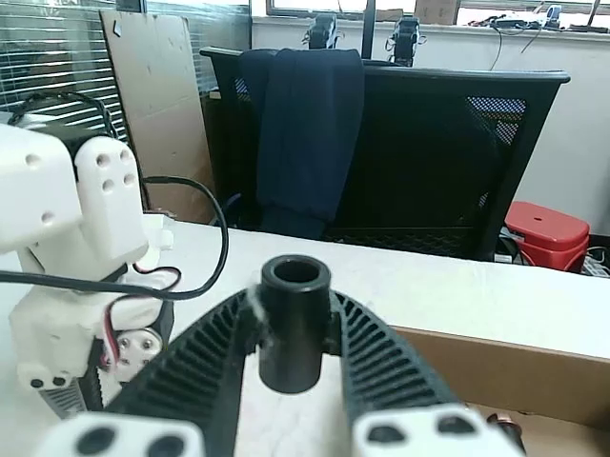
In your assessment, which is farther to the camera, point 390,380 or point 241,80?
point 241,80

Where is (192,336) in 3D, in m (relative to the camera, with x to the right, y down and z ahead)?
(-0.030, 0.027, 0.106)

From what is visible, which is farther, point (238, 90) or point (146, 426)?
point (238, 90)

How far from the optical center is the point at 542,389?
325mm

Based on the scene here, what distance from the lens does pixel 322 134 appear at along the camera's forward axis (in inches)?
23.94

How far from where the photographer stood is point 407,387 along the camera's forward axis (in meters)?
0.09

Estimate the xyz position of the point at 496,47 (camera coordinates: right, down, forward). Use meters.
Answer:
(1.030, -1.025, 2.434)

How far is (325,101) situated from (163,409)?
1.779 feet

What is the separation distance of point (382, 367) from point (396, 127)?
0.59m

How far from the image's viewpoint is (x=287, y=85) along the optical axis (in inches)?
23.07

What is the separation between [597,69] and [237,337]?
2.67m

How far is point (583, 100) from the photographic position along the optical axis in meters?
2.23

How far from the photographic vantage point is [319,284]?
118 millimetres

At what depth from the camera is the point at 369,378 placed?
0.09 m

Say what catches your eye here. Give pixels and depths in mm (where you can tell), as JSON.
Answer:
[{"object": "leaning cardboard sheet", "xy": [152, 106]}, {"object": "dark garment", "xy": [305, 132], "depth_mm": 611}, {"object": "black sleeve", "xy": [294, 328], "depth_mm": 119}, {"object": "red bin", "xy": [543, 228]}, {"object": "black mesh office chair", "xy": [457, 162]}]

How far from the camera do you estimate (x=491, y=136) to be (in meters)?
0.67

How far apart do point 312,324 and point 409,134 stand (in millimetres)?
579
